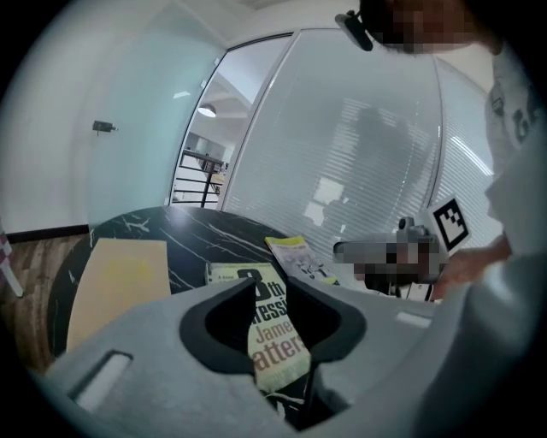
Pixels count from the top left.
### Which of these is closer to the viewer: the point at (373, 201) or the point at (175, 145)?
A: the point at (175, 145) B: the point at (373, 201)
B

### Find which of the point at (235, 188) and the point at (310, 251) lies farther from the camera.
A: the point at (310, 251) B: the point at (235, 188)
B

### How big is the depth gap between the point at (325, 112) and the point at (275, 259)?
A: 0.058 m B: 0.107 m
B

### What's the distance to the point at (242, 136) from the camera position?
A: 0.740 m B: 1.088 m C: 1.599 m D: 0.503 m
A

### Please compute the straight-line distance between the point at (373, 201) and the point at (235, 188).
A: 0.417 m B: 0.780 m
B

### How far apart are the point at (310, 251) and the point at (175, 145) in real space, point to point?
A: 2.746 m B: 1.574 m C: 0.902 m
B

